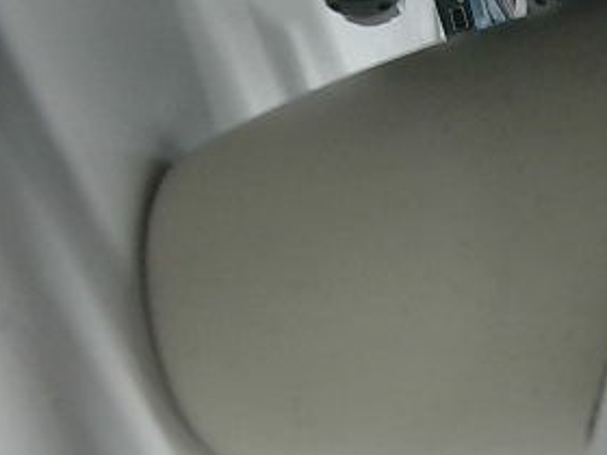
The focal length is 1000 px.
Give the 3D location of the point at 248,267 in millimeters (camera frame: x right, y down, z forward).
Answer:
(-7, 5, 142)

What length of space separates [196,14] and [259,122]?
54mm

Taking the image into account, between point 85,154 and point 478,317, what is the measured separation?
2.43 inches

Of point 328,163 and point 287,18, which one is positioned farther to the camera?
point 287,18

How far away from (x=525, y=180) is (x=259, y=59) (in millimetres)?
120

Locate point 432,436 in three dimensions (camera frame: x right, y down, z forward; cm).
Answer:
(1.7, 2.8, 13.3)

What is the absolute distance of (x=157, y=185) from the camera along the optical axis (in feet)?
0.550

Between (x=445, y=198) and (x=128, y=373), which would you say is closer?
(x=445, y=198)

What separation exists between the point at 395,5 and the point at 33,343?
0.083 metres

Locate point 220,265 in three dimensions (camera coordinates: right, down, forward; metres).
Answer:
(-0.011, 0.005, 0.145)

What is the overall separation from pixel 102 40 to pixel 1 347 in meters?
0.057

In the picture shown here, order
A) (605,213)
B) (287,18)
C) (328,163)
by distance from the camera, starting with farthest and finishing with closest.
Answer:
(287,18)
(328,163)
(605,213)

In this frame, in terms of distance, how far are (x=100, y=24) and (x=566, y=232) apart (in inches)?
3.24

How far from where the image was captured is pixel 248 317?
0.466 feet

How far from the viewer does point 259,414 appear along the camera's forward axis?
0.481ft

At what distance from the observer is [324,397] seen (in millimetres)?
138

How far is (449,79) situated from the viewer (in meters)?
0.132

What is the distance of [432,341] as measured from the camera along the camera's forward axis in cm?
12.7

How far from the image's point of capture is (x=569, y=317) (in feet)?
0.384

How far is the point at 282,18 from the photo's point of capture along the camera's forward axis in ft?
0.827

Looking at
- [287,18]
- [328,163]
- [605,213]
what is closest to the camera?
[605,213]

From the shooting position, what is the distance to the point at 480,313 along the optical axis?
0.402 feet

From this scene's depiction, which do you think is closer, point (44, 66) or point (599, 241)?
point (599, 241)
